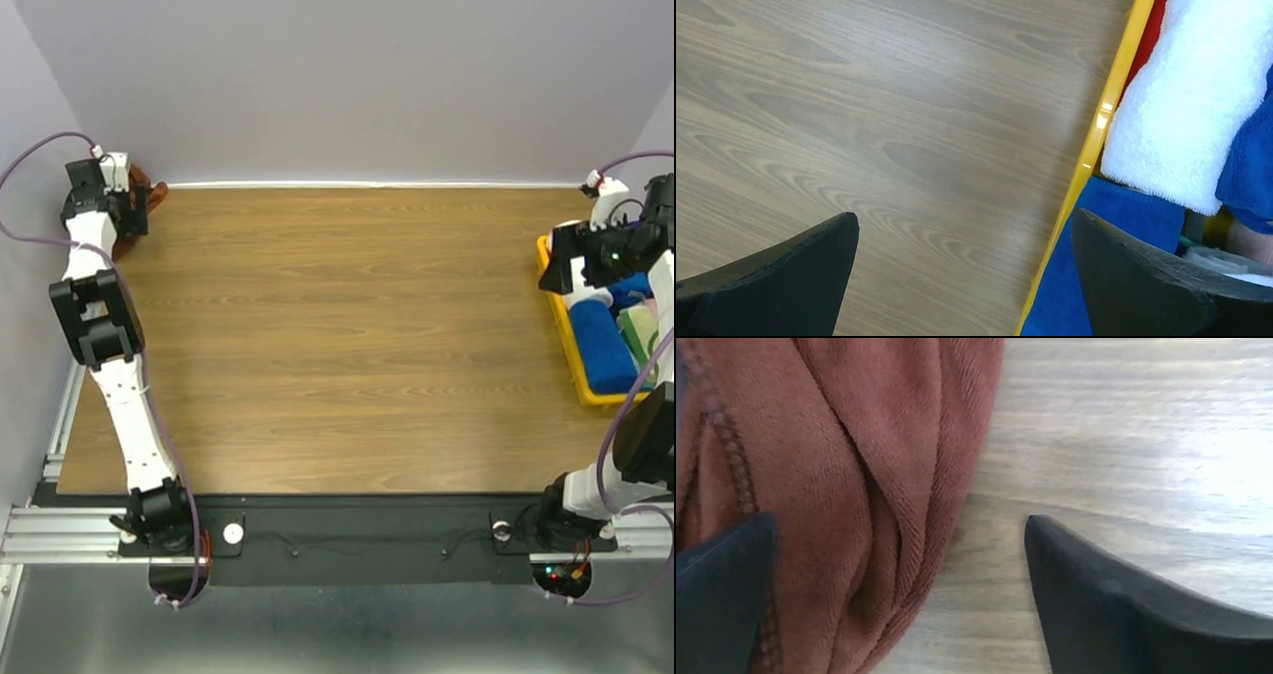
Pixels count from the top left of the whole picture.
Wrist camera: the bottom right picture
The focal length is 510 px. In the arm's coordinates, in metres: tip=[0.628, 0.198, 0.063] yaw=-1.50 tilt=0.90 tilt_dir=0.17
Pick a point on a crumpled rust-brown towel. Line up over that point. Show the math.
Crumpled rust-brown towel: pixel (851, 346)
Where the gripper would land: (899, 523)
Offset right in the picture ≈ -0.012 m
Offset up in the picture ≈ 0.052 m
Picture right, in the arm's axes = (cos(yaw), sin(yaw)) = (cos(-1.50), sin(-1.50)) = (0.071, -0.997)
Picture up, in the arm's axes = (-sin(yaw), cos(yaw)) = (0.997, 0.071)
Move = offset right × picture right + offset up × picture up = -0.012 × (0.071, -0.997) + 0.052 × (0.997, 0.071) = (0.051, 0.016) m
New position = tip + move = (0.628, 0.198) + (0.051, 0.016) = (0.679, 0.214) m
Length of the move = √(0.051² + 0.016²) = 0.053 m
Already lined up (within 0.02 m)? 0.053 ≥ 0.02, so no
